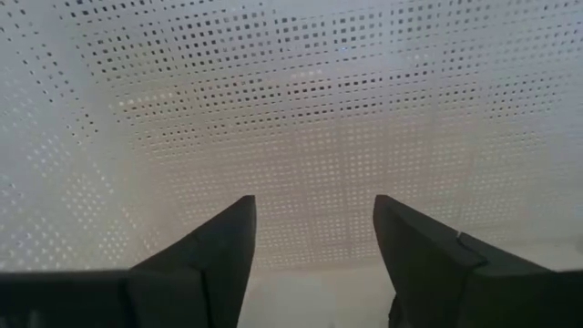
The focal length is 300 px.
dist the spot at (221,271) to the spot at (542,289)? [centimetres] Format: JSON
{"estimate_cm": 5.8}

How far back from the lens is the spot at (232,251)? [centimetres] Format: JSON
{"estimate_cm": 7.2}

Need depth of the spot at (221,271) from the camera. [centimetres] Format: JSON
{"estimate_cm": 6.3}

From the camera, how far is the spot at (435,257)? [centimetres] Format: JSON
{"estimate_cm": 7.2}

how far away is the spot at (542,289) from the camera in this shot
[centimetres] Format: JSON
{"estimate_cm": 4.7}

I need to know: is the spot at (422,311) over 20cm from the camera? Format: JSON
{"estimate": false}

